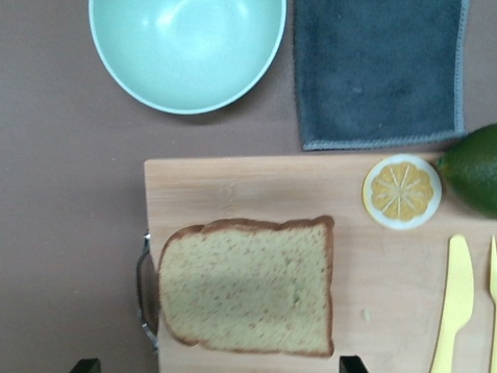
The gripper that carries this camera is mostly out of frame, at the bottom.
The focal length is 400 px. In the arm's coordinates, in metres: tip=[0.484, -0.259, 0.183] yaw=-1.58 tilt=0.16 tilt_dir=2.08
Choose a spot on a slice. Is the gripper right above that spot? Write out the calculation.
Slice: pixel (244, 282)
Where the gripper would land: (259, 254)
Gap right in the picture ≈ -0.013 m
Gap up in the picture ≈ -0.025 m
Picture right, in the arm's axes = (cos(yaw), sin(yaw)) = (cos(-1.58), sin(-1.58)) = (-0.009, -1.000)
Picture up, in the arm's axes = (-sin(yaw), cos(yaw)) = (1.000, -0.009)
Move = gap right × picture right + gap up × picture up = -0.013 × (-0.009, -1.000) + (-0.025) × (1.000, -0.009) = (-0.025, 0.013) m
Target = tip + move = (0.484, -0.259) + (-0.025, 0.013) = (0.459, -0.246) m
Length of the move = √((-0.025)² + 0.013²) = 0.028 m
Lined up (within 0.02 m)? 0.028 ≥ 0.02, so no
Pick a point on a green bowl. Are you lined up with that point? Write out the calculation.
Green bowl: pixel (187, 34)
Where the gripper would land: (259, 254)
Gap right in the picture ≈ -0.057 m
Gap up in the picture ≈ 0.167 m
Picture right, in the arm's axes = (cos(yaw), sin(yaw)) = (cos(-1.58), sin(-1.58)) = (-0.009, -1.000)
Picture up, in the arm's axes = (-sin(yaw), cos(yaw)) = (1.000, -0.009)
Move = gap right × picture right + gap up × picture up = -0.057 × (-0.009, -1.000) + 0.167 × (1.000, -0.009) = (0.168, 0.055) m
Target = tip + move = (0.484, -0.259) + (0.168, 0.055) = (0.652, -0.204) m
Length of the move = √(0.168² + 0.055²) = 0.177 m
Lined up (within 0.02 m)? 0.177 ≥ 0.02, so no
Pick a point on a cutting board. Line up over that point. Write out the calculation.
Cutting board: pixel (388, 284)
Where the gripper would land: (259, 254)
Gap right in the picture ≈ 0.102 m
Gap up in the picture ≈ -0.029 m
Picture right, in the arm's axes = (cos(yaw), sin(yaw)) = (cos(-1.58), sin(-1.58)) = (-0.009, -1.000)
Picture up, in the arm's axes = (-sin(yaw), cos(yaw)) = (1.000, -0.009)
Move = gap right × picture right + gap up × picture up = 0.102 × (-0.009, -1.000) + (-0.029) × (1.000, -0.009) = (-0.030, -0.102) m
Target = tip + move = (0.484, -0.259) + (-0.030, -0.102) = (0.454, -0.361) m
Length of the move = √((-0.030)² + (-0.102)²) = 0.106 m
Lined up before the move (within 0.02 m)? 0.106 ≥ 0.02, so no
